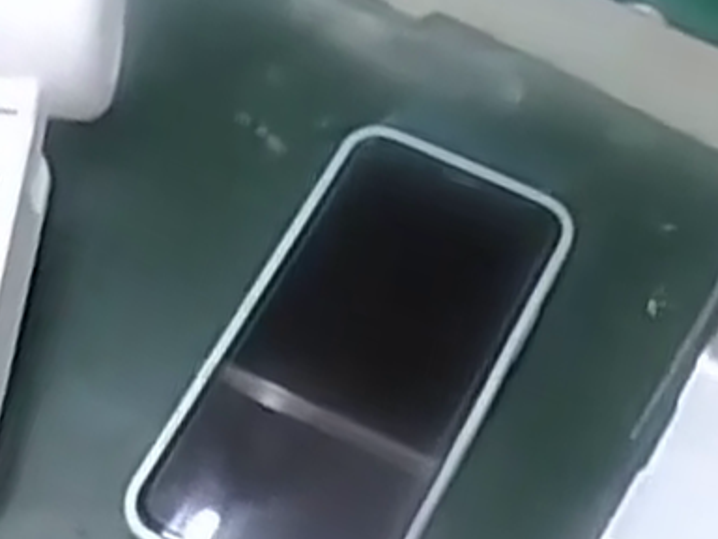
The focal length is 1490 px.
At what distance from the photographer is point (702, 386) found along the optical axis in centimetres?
33.3

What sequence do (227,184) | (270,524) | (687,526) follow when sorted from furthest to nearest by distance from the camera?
1. (227,184)
2. (270,524)
3. (687,526)

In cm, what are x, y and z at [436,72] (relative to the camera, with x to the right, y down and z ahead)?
(2.4, -6.1, 46.1)

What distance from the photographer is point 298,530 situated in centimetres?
39.2

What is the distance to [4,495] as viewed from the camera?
0.400 meters

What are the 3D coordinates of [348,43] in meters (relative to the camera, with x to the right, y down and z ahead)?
(-0.003, -0.070, 0.465)

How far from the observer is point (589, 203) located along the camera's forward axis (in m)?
0.441

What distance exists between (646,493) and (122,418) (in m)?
0.148

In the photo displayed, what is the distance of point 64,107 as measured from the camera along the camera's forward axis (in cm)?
42.3

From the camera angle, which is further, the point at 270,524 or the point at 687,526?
the point at 270,524

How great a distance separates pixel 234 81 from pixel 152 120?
2.9 cm

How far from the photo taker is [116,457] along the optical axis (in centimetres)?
39.7

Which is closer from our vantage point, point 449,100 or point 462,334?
point 462,334

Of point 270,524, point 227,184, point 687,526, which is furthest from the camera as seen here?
point 227,184

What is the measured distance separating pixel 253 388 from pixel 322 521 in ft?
0.134

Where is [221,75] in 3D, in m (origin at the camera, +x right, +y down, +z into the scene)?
(-0.043, -0.060, 0.461)

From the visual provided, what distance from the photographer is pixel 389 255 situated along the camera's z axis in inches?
16.67

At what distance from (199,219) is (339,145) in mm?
49

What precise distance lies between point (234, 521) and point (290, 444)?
0.084 ft

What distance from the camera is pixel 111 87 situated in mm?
436

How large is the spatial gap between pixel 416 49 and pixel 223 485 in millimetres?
153

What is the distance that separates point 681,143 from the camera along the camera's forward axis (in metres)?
0.446
